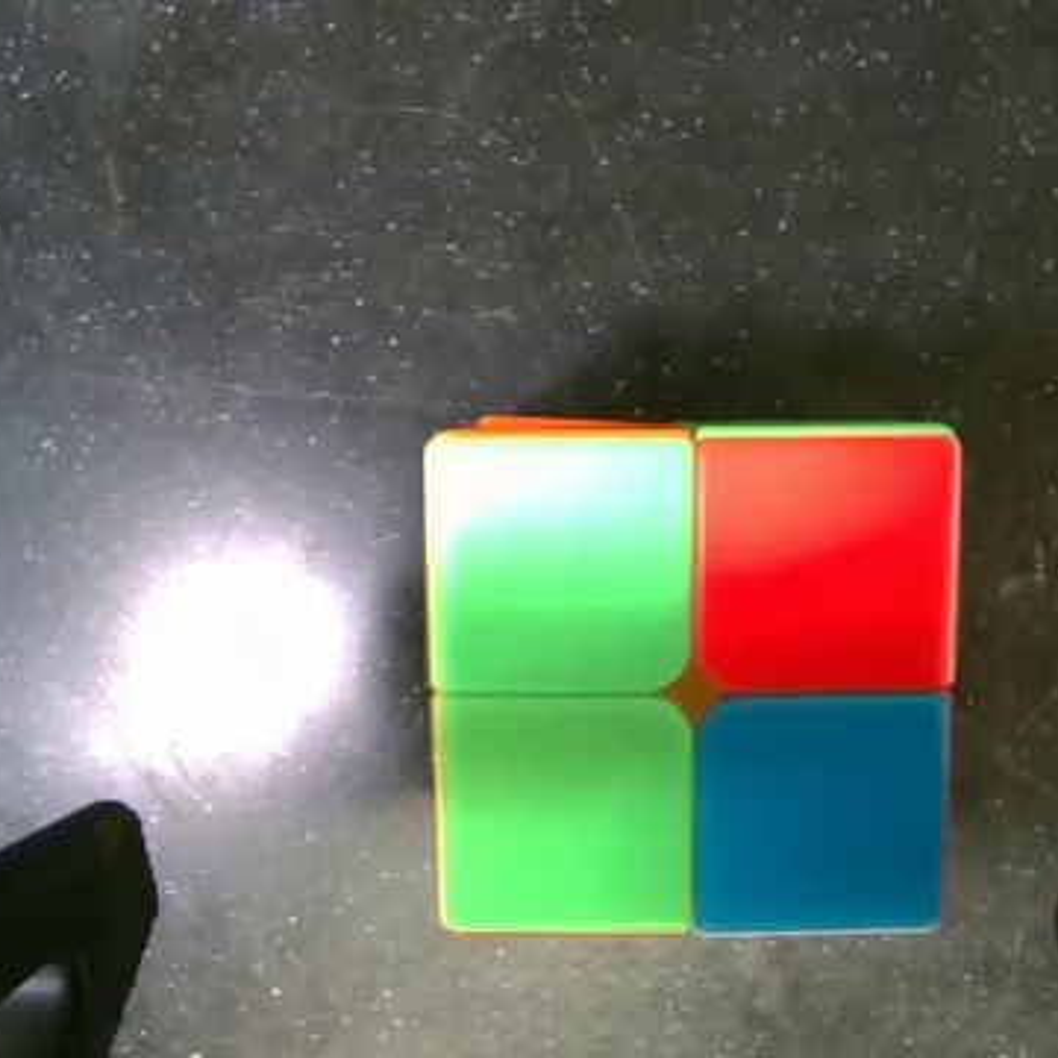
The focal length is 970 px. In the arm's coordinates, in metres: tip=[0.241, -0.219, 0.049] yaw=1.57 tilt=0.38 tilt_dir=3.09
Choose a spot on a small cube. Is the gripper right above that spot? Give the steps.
Small cube: pixel (692, 674)
Where the gripper would land: (609, 833)
Error right in the image ~ 0.007 m
Error up in the image ~ 0.018 m
Image right, in the arm's axes = (cos(yaw), sin(yaw)) = (cos(1.57), sin(1.57)) = (0.001, 1.000)
Image up, in the arm's axes = (-sin(yaw), cos(yaw)) = (-1.000, 0.001)
Move = error right * image right + error up * image up = 0.007 * (0.001, 1.000) + 0.018 * (-1.000, 0.001) = (-0.018, 0.007) m
Goal = tip + move = (0.241, -0.219) + (-0.018, 0.007) = (0.223, -0.212) m
Distance to move = sqrt((-0.018)**2 + 0.007**2) = 0.019 m
Lined up (within 0.02 m)? 0.019 < 0.02, so yes
